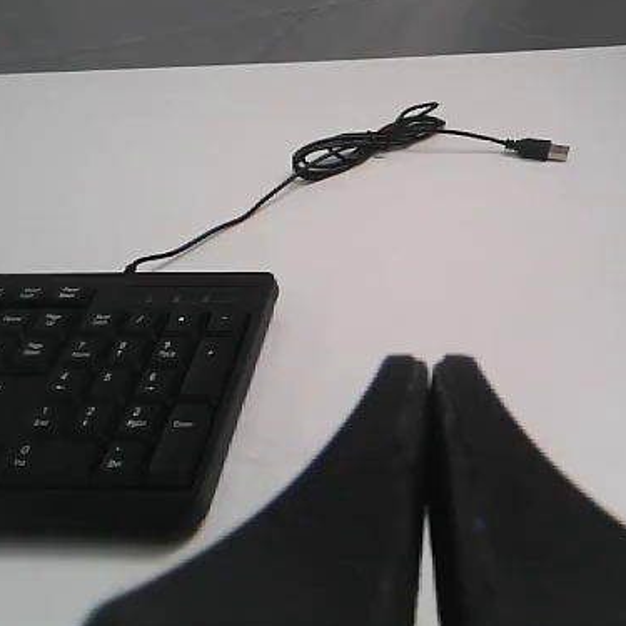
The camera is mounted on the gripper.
The side of the gripper that the keyboard at [54, 386] is on is the left.
Looking down the gripper's axis, the fingertips are behind the keyboard at [54, 386] by 18 centimetres.
